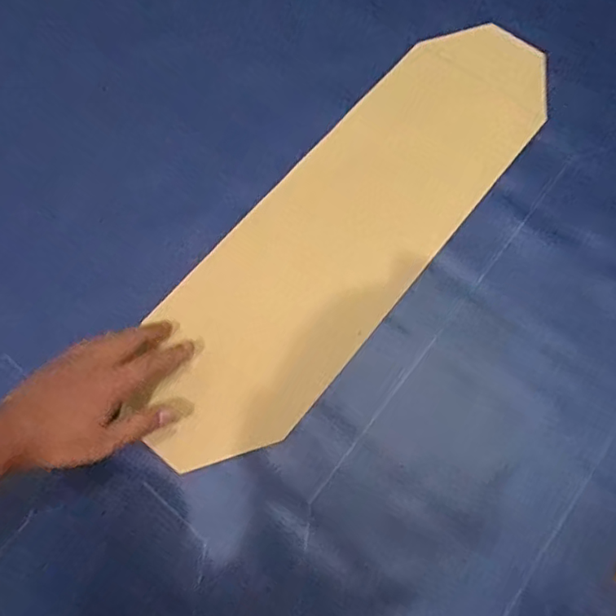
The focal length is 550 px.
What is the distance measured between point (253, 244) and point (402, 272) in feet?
0.518

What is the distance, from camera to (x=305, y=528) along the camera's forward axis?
0.486m

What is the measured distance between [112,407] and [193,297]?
6.00 inches

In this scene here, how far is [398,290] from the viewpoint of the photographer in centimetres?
56.1

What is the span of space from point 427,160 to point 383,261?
13.9cm

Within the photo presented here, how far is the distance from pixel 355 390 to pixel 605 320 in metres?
0.257

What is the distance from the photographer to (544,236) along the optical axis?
0.580m

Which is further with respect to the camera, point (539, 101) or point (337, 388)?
point (539, 101)

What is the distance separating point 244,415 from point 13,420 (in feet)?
0.630

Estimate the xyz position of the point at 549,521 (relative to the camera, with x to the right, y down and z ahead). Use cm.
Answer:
(21.2, 18.7, 48.6)

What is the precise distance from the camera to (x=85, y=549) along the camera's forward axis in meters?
0.474

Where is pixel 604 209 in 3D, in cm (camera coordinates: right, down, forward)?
(31.5, -10.5, 58.8)

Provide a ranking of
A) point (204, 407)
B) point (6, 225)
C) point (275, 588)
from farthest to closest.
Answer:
point (6, 225)
point (204, 407)
point (275, 588)

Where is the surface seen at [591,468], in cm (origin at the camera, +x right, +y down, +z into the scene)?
(25.8, 14.6, 50.2)

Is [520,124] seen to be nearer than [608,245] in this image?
No

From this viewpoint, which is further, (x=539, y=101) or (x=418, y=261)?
(x=539, y=101)

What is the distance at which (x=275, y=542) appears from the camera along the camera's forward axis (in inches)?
19.04

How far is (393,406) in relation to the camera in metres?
0.522

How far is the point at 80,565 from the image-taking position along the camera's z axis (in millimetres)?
470

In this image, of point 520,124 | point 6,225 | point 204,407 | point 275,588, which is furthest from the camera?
point 6,225

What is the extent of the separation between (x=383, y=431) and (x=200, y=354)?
0.189 meters

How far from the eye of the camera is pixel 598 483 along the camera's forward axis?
19.60 inches

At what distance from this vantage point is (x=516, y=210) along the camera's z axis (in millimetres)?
592
